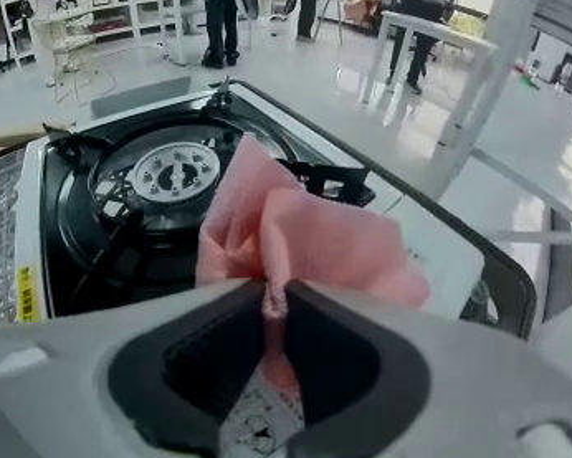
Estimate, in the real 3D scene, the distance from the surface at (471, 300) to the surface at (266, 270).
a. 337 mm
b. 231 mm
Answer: b
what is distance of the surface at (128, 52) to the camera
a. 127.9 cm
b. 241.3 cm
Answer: b
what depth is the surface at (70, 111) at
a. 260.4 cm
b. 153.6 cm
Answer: b
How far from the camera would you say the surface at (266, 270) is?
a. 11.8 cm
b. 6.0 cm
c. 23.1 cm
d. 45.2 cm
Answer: a
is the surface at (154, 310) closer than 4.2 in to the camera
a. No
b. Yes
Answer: b
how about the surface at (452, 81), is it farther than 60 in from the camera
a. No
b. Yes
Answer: b
